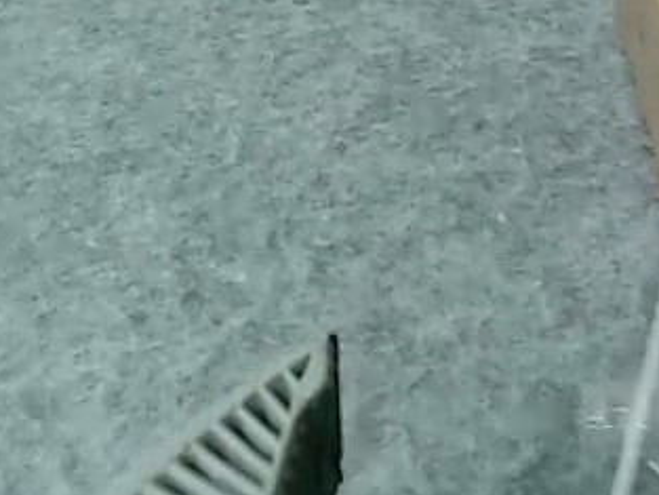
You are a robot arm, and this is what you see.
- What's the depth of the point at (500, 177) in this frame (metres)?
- 0.330 metres
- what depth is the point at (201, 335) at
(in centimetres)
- 31.0 centimetres
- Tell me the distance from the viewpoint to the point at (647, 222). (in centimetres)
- 30.4 centimetres
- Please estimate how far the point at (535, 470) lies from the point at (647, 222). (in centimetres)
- 9.6 centimetres
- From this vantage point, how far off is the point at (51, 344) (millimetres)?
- 321 millimetres
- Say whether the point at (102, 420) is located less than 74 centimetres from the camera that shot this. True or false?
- True
